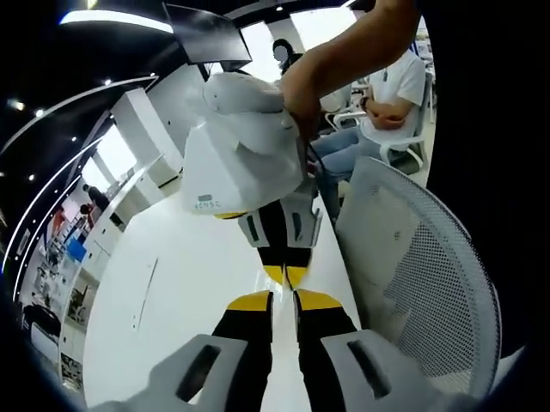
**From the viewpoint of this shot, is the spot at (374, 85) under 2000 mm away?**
Yes

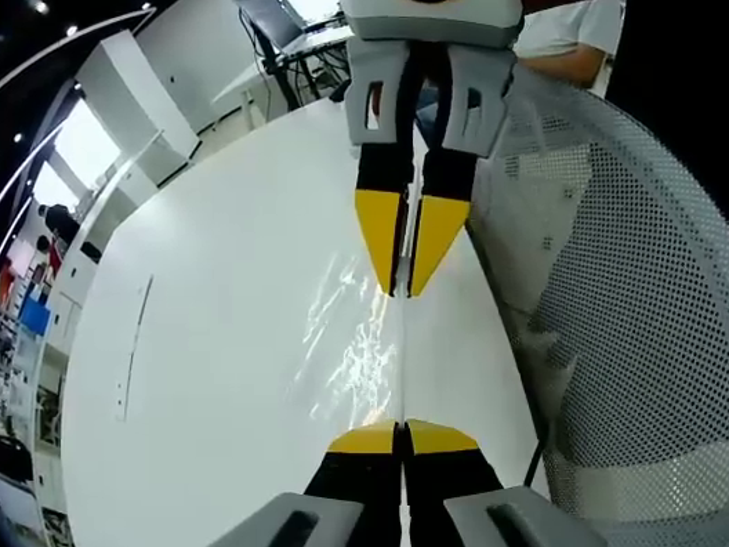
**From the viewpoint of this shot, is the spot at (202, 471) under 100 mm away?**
No

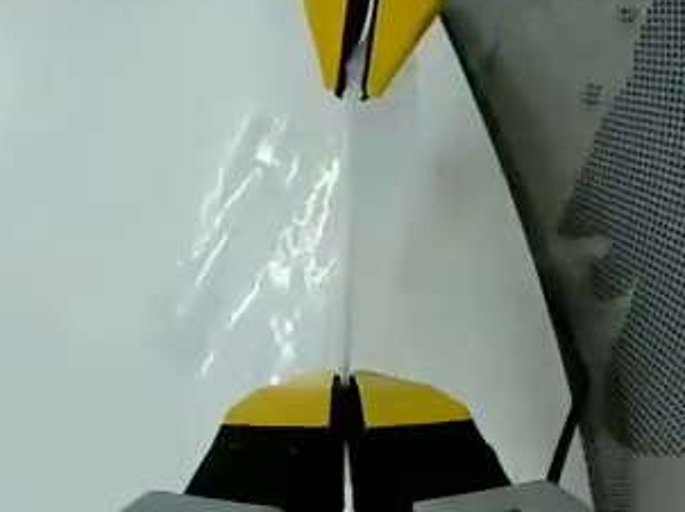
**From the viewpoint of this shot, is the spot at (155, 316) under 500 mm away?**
Yes

